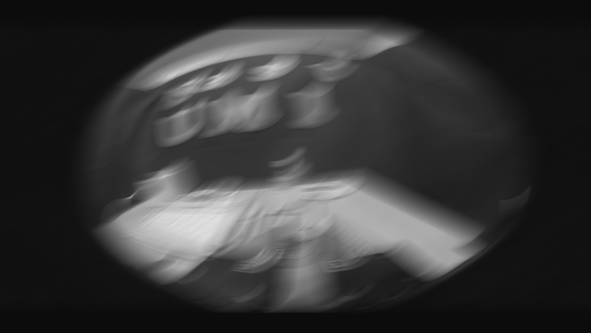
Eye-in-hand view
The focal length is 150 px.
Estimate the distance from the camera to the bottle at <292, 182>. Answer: roughly 452 mm
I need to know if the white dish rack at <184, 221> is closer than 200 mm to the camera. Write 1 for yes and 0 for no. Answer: 0
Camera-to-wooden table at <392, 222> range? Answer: roughly 336 mm
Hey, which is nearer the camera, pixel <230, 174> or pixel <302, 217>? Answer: pixel <302, 217>
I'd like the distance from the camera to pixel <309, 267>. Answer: roughly 221 mm
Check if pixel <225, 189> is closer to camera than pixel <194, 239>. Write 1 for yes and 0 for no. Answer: 0
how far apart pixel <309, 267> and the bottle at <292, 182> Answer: roughly 283 mm
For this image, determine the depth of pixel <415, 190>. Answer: roughly 747 mm
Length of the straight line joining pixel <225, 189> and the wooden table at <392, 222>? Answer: roughly 685 mm
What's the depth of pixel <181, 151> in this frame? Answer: roughly 707 mm
